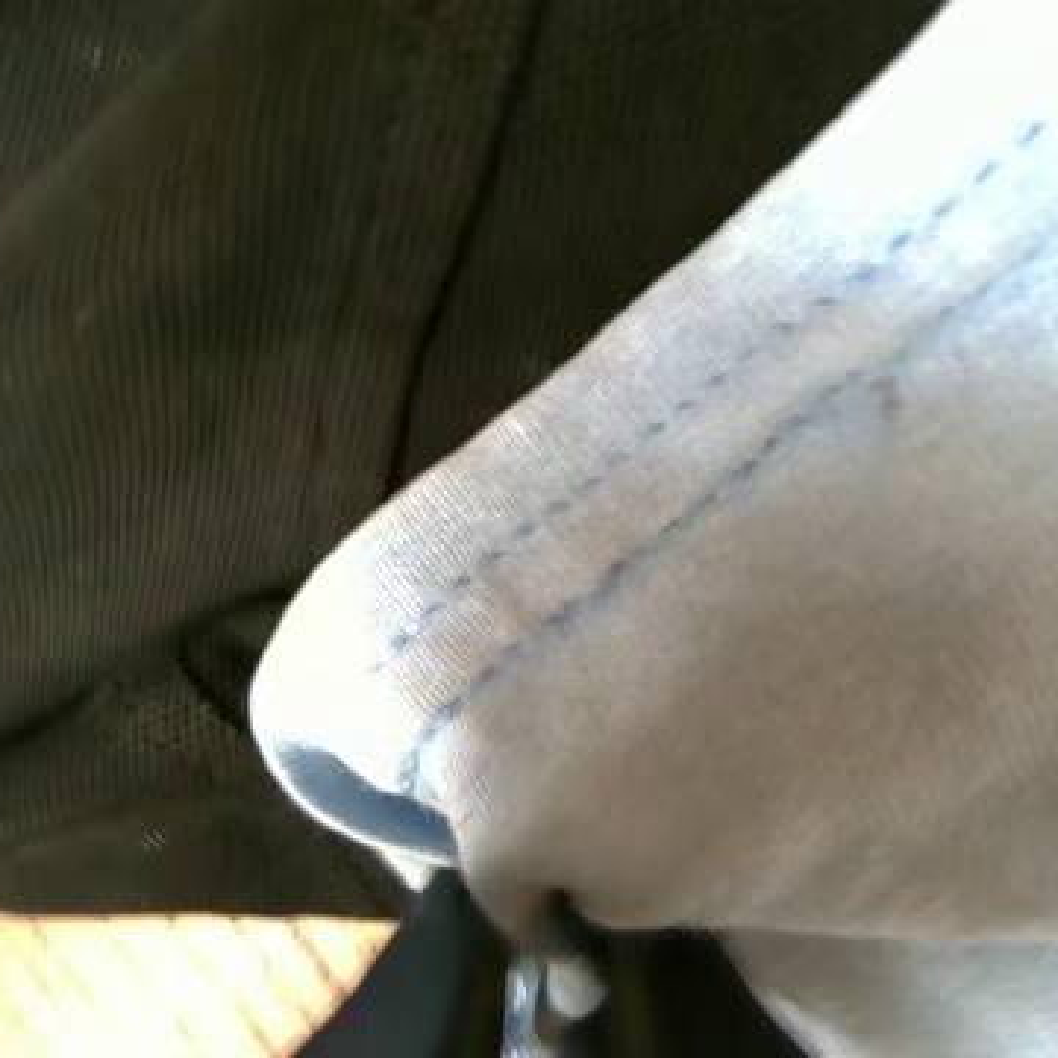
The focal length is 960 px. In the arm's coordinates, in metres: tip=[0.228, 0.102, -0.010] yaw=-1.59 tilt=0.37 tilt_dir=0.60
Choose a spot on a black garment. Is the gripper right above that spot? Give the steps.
Black garment: pixel (104, 268)
Going straight down, the gripper lands at: (559, 869)
Gap right in the image: about -0.045 m
Gap up in the image: about 0.058 m
Image right, in the arm's axes = (cos(yaw), sin(yaw)) = (cos(-1.59), sin(-1.59)) = (-0.019, -1.000)
Image up, in the arm's axes = (-sin(yaw), cos(yaw)) = (1.000, -0.019)
Move = gap right * image right + gap up * image up = -0.045 * (-0.019, -1.000) + 0.058 * (1.000, -0.019) = (0.059, 0.044) m
New position = tip + move = (0.228, 0.102) + (0.059, 0.044) = (0.287, 0.146) m
Length of the move = sqrt(0.059^2 + 0.044^2) = 0.074 m
Lined up (within 0.02 m)? 0.074 >= 0.02, so no
